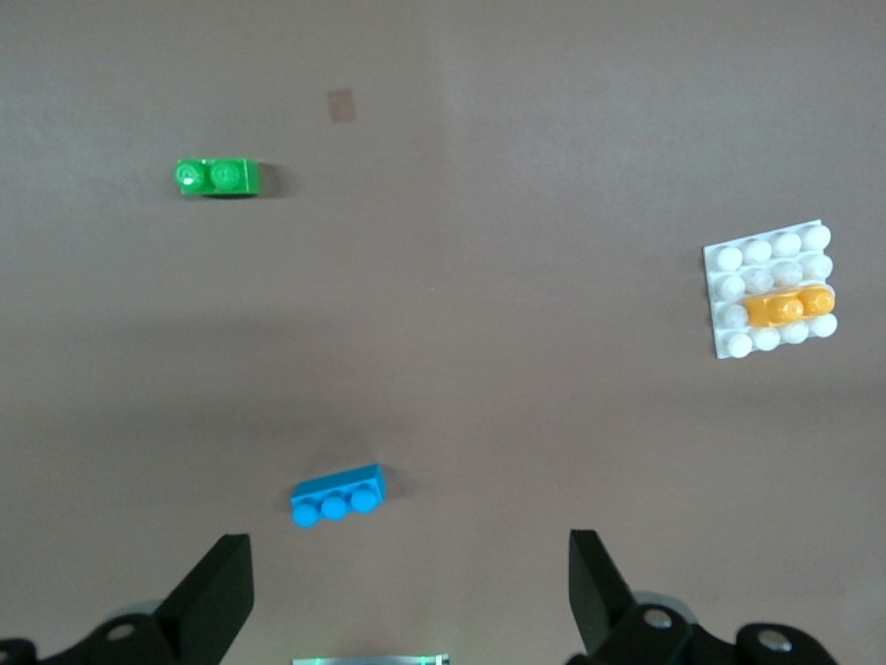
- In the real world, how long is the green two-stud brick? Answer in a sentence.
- I'd say 7.1 centimetres.
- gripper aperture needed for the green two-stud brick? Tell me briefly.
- 3.2 centimetres wide.
